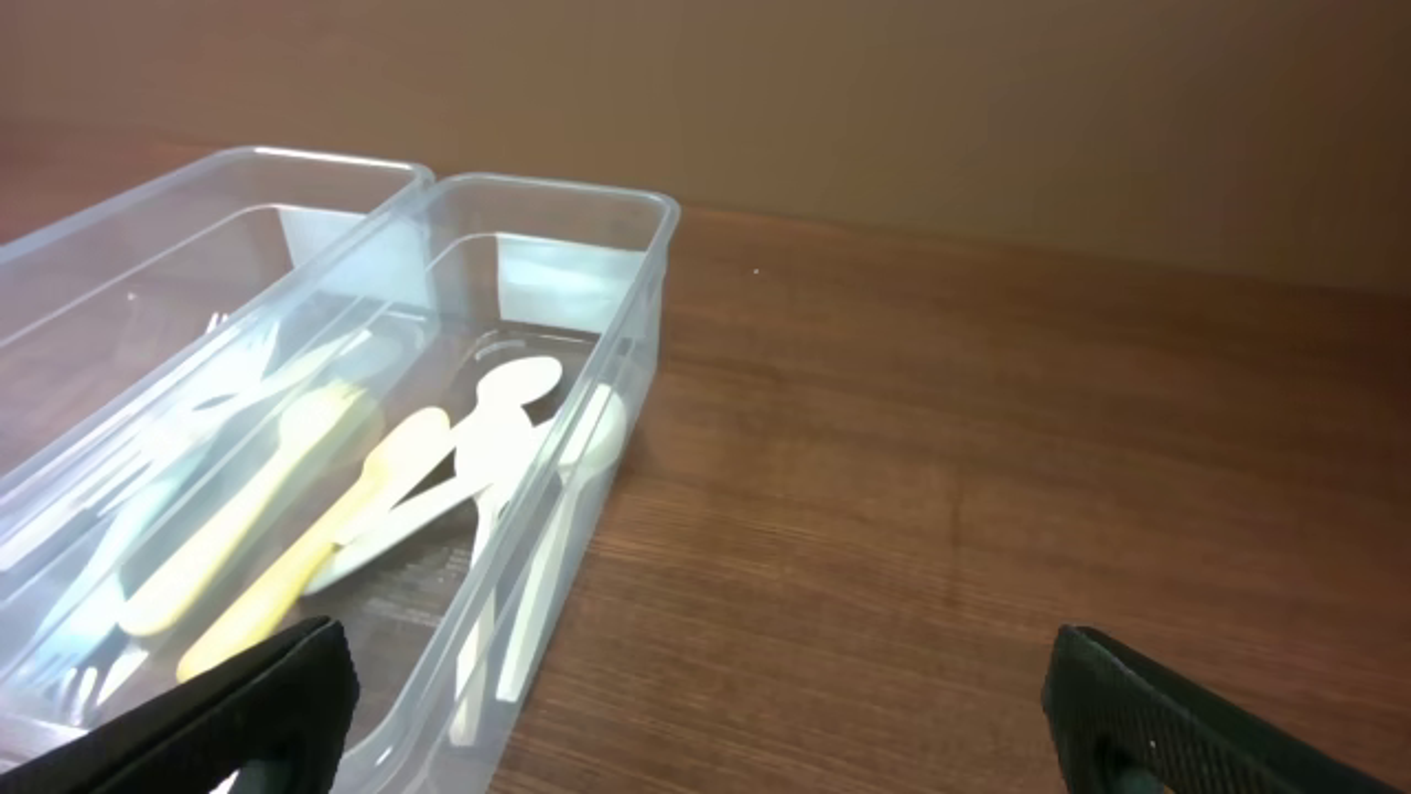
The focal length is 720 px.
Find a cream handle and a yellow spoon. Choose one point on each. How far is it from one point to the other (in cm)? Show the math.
Cream handle: at (248, 620), depth: about 25.5 cm
Yellow spoon: at (173, 585), depth: about 28.0 cm
Gap across the image: about 4.7 cm
Depth gap = 28.0 - 25.5 = 2.5 cm
Straight-line distance = sqrt(gap across the image^2 + depth gap^2) = sqrt(4.7^2 + 2.5^2) = 5.3 cm
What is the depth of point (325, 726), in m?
0.088
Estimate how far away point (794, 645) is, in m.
0.282
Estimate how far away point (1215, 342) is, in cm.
48.0
